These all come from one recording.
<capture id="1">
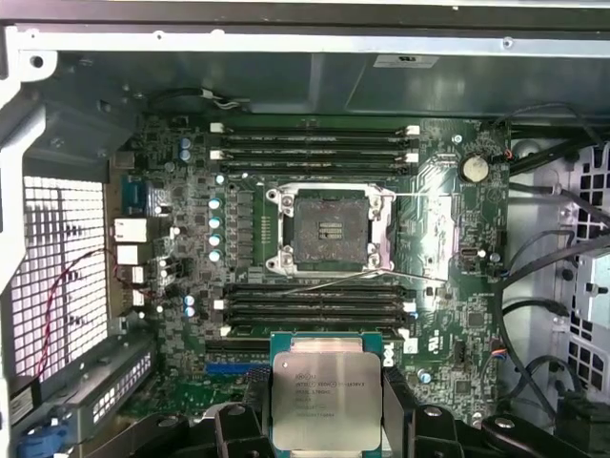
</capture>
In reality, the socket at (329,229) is 3.4 inches wide.
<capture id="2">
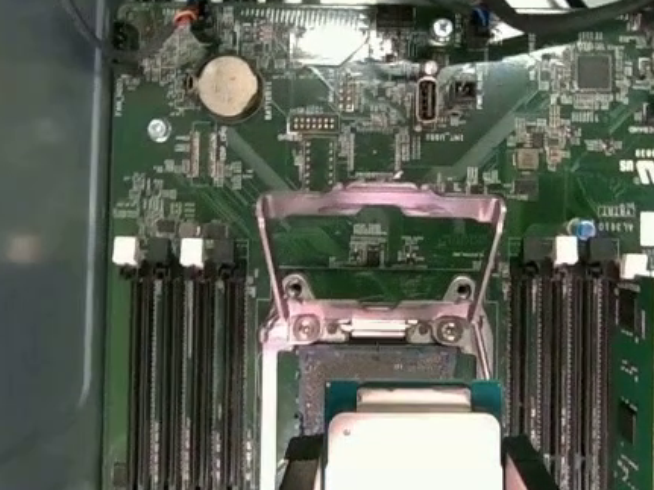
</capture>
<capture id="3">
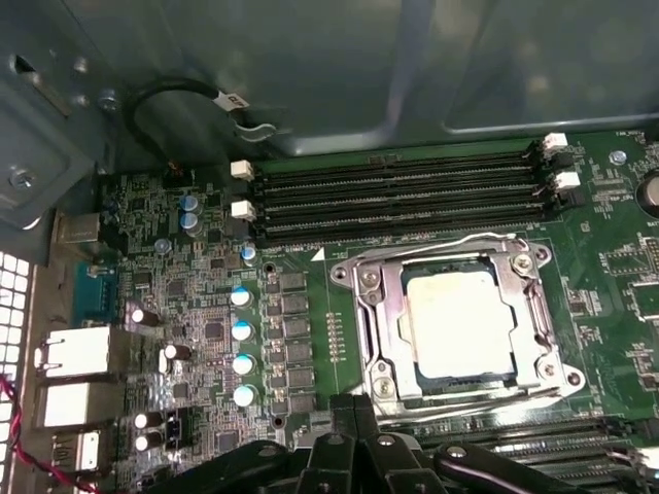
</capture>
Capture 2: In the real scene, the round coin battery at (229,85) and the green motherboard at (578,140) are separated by 4.6 inches, point to point.
